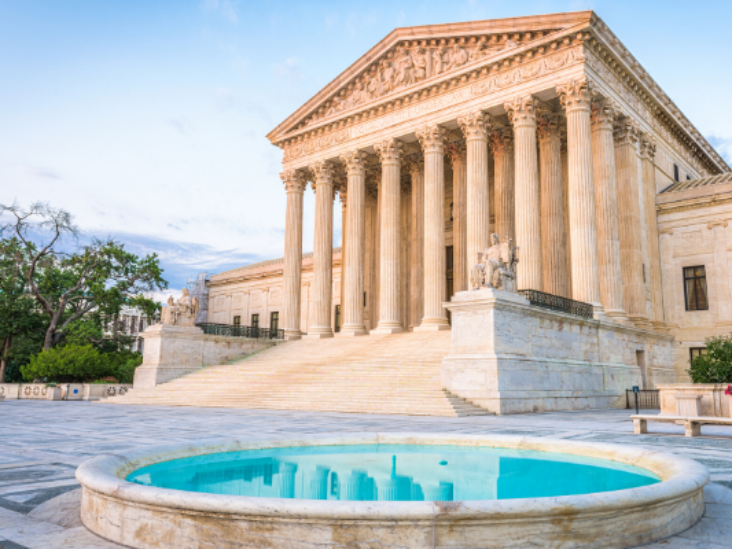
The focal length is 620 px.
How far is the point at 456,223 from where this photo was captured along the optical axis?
1356 inches

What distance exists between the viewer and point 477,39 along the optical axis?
30145 mm

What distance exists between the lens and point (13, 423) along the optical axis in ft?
56.2

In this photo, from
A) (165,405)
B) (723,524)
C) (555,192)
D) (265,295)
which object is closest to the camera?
(723,524)

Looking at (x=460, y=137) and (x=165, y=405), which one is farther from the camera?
(x=460, y=137)

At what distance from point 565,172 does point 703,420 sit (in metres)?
24.0

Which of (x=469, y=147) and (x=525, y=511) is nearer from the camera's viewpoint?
(x=525, y=511)

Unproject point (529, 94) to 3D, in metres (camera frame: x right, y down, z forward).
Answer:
(7.43, -8.21, 27.85)

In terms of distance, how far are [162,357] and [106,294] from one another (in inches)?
489

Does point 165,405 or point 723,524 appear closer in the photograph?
point 723,524

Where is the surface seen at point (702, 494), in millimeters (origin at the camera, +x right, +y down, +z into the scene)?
(2963, 1941, 5317)

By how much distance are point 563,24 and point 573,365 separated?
1505cm

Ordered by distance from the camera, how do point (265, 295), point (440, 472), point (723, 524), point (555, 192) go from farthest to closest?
point (265, 295) > point (555, 192) > point (440, 472) > point (723, 524)

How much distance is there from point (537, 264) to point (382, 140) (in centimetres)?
1194

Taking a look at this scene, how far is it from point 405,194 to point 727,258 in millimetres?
19444

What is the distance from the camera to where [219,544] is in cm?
432

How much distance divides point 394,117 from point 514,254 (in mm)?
14102

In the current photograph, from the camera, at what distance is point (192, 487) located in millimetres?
6362

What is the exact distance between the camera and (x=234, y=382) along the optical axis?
28161 millimetres

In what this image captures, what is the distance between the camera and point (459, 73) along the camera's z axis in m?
30.2

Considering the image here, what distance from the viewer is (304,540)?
412 cm

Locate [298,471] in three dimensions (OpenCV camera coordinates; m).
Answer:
(-0.78, 2.30, 7.29)

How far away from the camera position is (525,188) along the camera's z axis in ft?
88.8
